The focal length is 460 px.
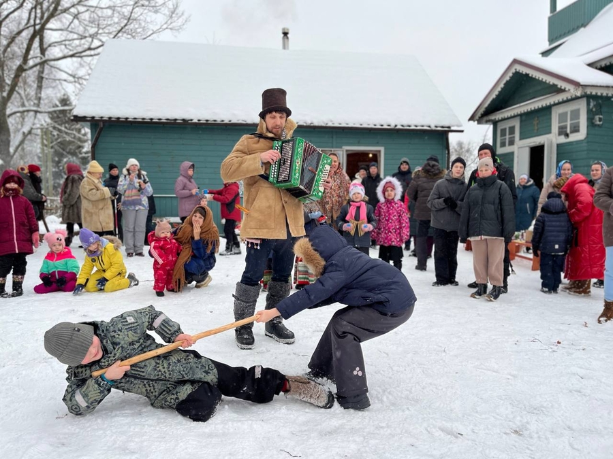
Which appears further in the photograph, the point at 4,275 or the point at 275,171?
the point at 4,275

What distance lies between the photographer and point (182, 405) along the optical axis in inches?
104

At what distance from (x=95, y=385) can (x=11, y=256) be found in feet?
13.2

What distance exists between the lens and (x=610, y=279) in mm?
4531

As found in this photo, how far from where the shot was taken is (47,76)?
79.5 ft

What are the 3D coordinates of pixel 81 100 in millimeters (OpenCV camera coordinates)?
(-5899, -3374, 11938)

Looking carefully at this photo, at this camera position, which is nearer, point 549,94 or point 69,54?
point 549,94

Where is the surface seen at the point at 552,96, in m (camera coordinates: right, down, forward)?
(6.80, -3.70, 12.61)

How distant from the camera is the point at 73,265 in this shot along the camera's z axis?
19.5ft

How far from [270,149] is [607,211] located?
3448 mm

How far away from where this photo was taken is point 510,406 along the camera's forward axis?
284 cm

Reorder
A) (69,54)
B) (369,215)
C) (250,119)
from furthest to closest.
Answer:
(69,54)
(250,119)
(369,215)

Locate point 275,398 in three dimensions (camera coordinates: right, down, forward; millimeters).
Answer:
(-201, 1100, 2955)

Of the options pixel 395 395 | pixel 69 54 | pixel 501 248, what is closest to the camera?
pixel 395 395

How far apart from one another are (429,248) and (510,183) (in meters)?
2.38

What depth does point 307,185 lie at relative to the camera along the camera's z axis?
365 centimetres

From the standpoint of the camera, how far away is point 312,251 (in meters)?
2.86

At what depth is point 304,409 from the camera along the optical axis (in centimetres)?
279

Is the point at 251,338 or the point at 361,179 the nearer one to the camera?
the point at 251,338

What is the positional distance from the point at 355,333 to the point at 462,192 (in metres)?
4.35

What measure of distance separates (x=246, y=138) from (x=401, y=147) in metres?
10.4

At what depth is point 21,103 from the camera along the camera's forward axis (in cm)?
2675

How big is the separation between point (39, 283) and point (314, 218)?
13.3 feet
